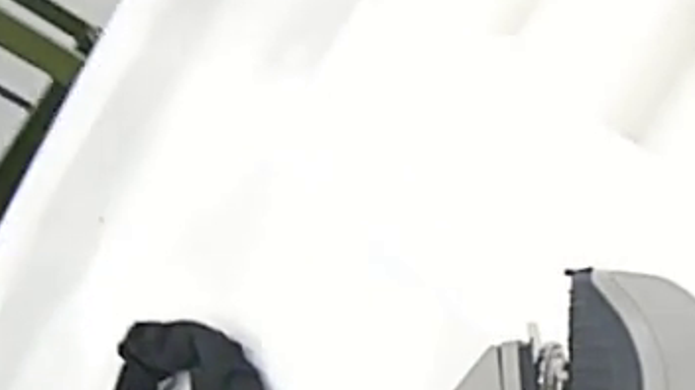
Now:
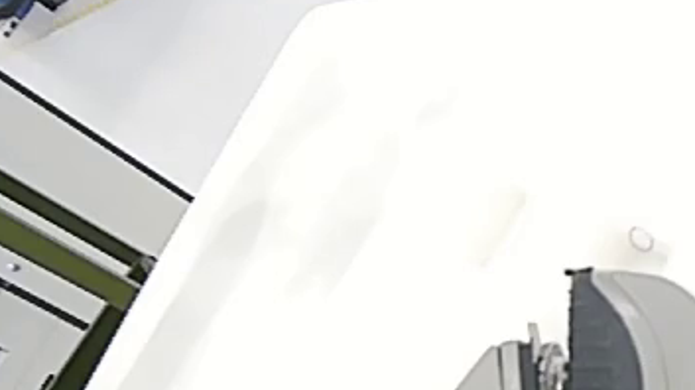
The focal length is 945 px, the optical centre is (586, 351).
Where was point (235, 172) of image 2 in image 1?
out of view
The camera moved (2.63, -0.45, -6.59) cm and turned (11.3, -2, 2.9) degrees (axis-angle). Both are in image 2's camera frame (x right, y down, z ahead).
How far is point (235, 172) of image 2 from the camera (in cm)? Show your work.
In image 1: out of view, so can't triangulate
Depth by eye ~ 74.5 cm
